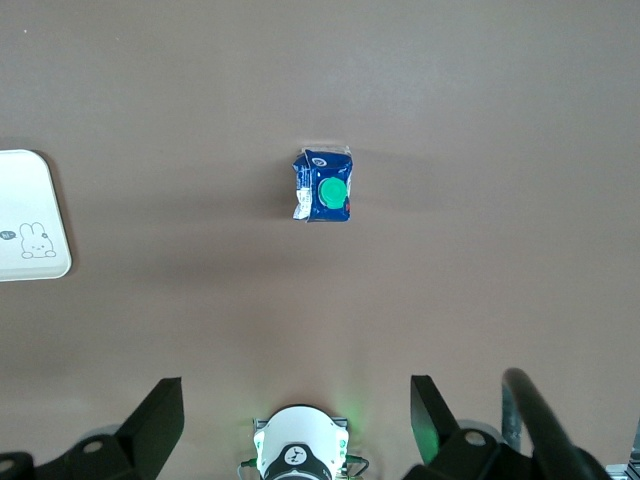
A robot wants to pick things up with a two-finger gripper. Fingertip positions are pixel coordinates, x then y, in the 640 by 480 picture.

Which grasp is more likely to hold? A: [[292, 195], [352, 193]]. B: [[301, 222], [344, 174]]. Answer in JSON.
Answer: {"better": "A", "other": "slips"}

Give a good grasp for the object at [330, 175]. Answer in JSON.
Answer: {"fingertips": [[288, 187], [358, 188]]}

